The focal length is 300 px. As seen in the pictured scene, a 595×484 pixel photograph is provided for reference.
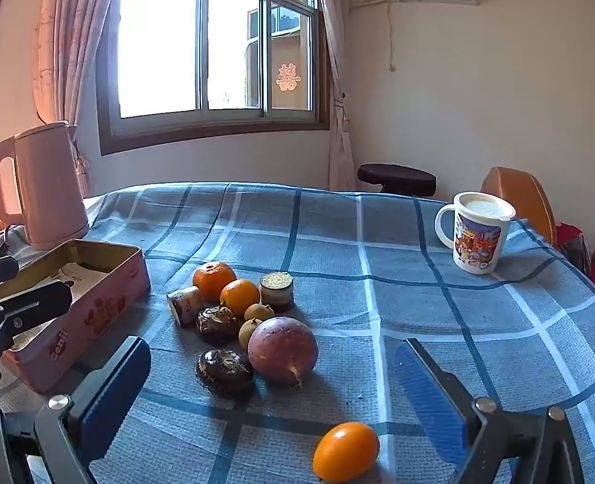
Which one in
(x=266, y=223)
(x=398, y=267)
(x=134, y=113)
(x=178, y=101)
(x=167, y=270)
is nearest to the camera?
(x=167, y=270)

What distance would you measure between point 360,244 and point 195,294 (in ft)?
0.89

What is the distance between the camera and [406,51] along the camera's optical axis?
6.597ft

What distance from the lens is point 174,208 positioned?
0.50 metres

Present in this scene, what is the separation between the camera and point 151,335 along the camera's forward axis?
0.796 ft

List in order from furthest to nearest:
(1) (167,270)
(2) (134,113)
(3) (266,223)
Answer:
(2) (134,113)
(3) (266,223)
(1) (167,270)

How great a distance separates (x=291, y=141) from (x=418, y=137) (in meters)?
1.09

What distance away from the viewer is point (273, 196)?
19.90 inches

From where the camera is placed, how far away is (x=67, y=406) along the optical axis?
5.3 cm

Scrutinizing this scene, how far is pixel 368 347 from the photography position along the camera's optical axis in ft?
0.81

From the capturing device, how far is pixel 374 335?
25.9 centimetres

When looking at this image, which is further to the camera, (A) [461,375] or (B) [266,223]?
(B) [266,223]

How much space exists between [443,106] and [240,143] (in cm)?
166.5

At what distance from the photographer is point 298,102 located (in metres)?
2.20

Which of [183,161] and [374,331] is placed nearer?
[374,331]

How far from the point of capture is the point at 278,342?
0.19m

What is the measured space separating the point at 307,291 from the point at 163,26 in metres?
1.59

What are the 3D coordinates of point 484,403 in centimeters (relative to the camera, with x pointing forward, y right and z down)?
(6.3, 5.6, 4.5)

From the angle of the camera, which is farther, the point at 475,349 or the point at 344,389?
the point at 475,349

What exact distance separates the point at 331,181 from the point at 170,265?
7.519 feet

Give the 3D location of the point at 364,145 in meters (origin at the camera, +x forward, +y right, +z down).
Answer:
(2.538, 0.620, -0.875)

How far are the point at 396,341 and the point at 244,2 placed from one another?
2.11 meters

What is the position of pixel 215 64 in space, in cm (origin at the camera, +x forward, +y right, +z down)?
(147.7, -46.1, -106.3)
